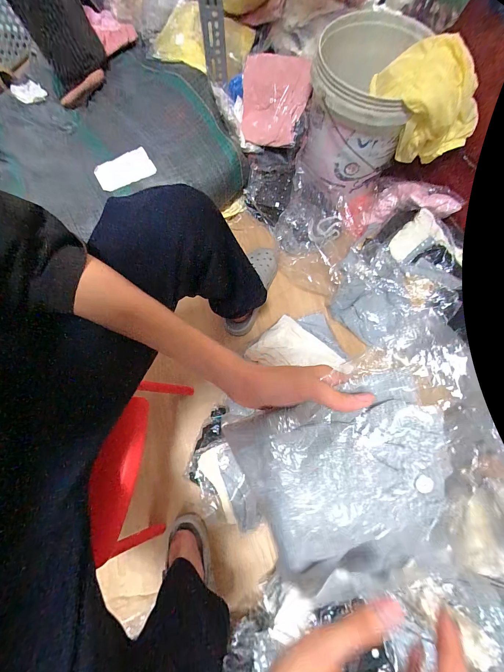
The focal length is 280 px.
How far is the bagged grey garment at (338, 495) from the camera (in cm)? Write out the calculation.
Opposite edges: (259, 508), (446, 438)
True span ≈ 18.7 cm
Span in pixels = √((446 − 259)² + (508 − 438)²) = 200 px
Distance = focal length × true span ÷ span in pixels = 280 × 18.7 ÷ 200 = 26.2 cm
